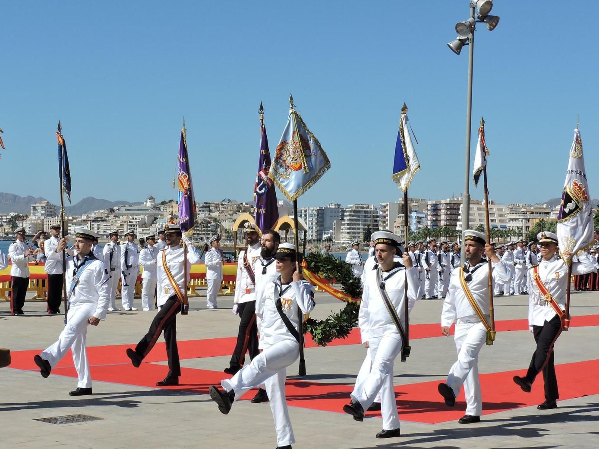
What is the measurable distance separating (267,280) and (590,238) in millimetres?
5695

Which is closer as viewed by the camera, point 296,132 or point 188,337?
point 296,132

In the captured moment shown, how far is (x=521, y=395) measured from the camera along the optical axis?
37.5 feet

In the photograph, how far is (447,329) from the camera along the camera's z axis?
32.1ft

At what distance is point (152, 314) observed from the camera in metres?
22.9

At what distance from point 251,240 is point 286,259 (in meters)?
4.86

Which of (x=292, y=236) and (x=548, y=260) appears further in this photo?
(x=292, y=236)

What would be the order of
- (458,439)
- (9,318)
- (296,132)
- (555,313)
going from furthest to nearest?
(9,318), (296,132), (555,313), (458,439)

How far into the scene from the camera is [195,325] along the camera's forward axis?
20.0 meters

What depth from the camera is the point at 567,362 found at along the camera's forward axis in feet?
48.2

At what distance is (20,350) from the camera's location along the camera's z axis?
1471cm

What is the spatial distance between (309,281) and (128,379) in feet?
11.1

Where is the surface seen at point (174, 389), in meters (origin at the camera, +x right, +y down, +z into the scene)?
(-1.54, 2.05, 11.28)

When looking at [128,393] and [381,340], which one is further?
[128,393]

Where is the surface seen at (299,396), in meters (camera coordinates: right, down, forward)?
(0.00, 2.08, 11.02)

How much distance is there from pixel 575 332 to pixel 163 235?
389 inches

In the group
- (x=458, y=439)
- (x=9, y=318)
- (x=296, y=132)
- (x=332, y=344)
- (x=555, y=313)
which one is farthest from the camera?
(x=9, y=318)

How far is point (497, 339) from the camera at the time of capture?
18.1m

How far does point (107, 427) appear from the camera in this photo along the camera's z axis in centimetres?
867

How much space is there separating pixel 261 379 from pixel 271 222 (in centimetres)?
613

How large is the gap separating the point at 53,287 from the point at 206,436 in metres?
14.5

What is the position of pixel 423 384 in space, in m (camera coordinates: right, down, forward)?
(1.63, 2.12, 12.20)

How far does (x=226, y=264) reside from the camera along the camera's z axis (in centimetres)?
3277
